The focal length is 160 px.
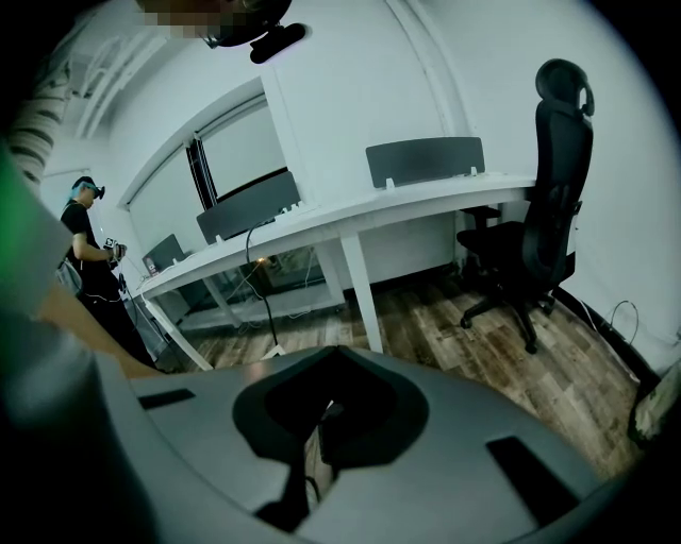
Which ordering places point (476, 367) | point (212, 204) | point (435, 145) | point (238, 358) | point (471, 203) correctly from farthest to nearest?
point (212, 204), point (238, 358), point (435, 145), point (476, 367), point (471, 203)

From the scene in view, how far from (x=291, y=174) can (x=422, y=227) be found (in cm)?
93.5

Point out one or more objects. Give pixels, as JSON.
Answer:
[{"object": "person", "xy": [90, 251]}]

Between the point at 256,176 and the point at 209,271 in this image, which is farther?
the point at 256,176

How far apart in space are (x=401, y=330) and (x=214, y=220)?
1410mm

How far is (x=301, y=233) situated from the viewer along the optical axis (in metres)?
0.42

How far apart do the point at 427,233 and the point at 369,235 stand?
0.43 m

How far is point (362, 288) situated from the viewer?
51.1 cm

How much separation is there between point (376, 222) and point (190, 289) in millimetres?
2666

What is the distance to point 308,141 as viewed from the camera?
81.3 cm

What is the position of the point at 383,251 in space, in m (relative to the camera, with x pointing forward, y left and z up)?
(1.137, -0.317, 0.136)

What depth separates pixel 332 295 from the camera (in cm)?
123.9

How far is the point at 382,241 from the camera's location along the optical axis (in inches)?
43.61

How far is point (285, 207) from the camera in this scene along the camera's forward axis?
35.44 inches

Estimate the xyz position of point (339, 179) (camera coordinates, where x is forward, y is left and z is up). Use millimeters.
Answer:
(914, -2, 559)

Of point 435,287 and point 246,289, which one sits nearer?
point 435,287

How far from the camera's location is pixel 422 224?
1.05 metres

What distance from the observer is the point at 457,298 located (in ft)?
3.18
